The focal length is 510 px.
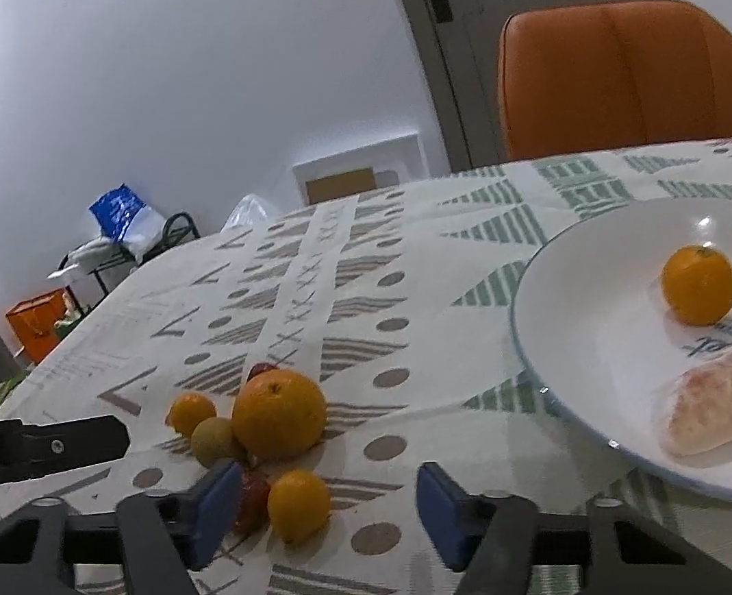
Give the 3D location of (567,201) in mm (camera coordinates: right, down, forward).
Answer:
(152, -74, 361)

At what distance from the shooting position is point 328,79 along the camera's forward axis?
1.598 m

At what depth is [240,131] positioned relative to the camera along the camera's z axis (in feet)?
5.662

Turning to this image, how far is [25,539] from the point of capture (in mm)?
68

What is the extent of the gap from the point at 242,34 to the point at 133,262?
979mm

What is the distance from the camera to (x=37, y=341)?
2.191m

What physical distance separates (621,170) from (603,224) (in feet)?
0.634

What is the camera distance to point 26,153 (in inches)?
72.78

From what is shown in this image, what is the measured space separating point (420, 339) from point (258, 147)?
1.630 meters

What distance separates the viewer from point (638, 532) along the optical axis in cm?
7.3

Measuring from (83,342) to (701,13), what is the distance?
0.949 m

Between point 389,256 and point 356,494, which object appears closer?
point 356,494

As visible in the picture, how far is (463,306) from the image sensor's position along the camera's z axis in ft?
0.930

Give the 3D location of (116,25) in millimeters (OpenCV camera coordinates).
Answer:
(-898, -1045, 1548)

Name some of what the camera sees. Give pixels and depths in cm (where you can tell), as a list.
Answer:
- white plate (607, 279): 23.7 cm
- orange chair (634, 73): 64.5 cm
- yellow-green fruit (213, 440): 21.9 cm
- reddish fruit (252, 505)

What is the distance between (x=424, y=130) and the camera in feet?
5.373

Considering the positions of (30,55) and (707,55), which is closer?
(707,55)

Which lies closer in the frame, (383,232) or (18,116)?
(383,232)
